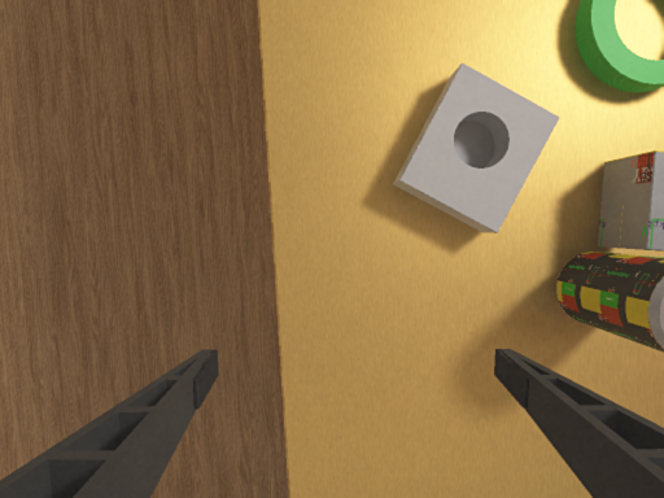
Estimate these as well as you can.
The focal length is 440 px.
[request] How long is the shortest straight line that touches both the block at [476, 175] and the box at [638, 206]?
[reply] About 0.07 metres.
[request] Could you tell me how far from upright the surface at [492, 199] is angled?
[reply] About 90°.
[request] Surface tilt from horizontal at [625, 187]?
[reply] About 90°.
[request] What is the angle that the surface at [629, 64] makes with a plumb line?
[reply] About 90°.
